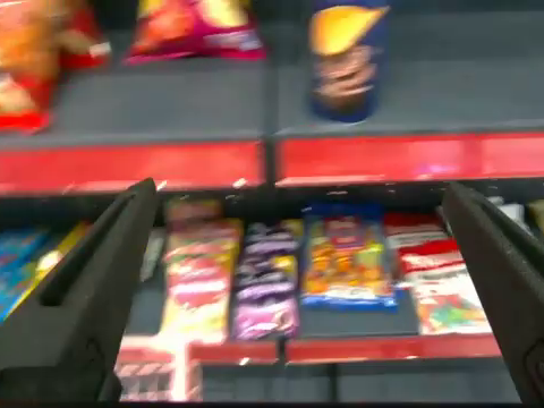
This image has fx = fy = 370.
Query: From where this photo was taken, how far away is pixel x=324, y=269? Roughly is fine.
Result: 67 centimetres
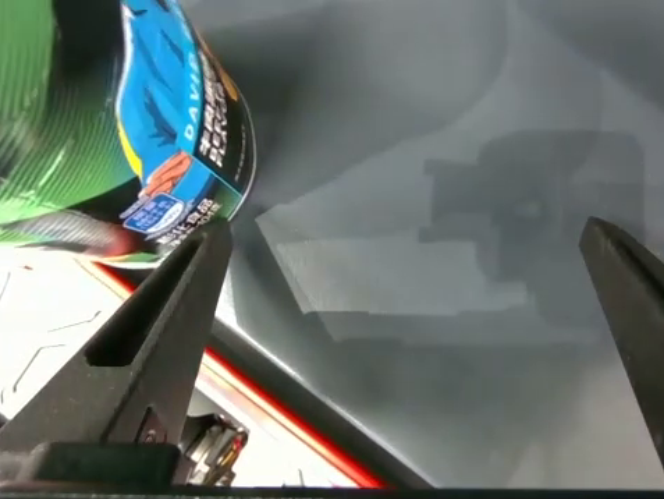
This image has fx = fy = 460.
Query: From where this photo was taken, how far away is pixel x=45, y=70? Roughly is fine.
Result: 7 centimetres
